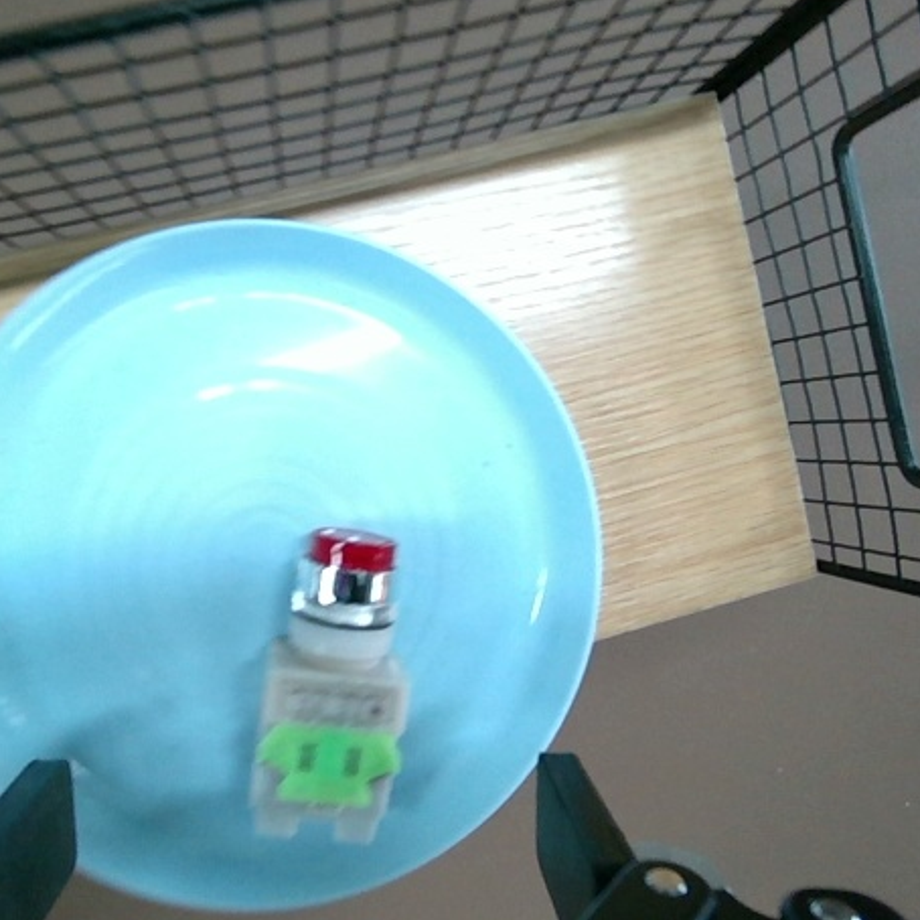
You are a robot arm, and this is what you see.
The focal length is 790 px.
The end-effector-frame vertical offset from the gripper line to the small white-beige red button comes out to seven millimetres up.
The photo places the small white-beige red button at a depth of one hundred ninety-nine millimetres.
Measured sideways from the fingers, the position of the small white-beige red button is five millimetres to the right.
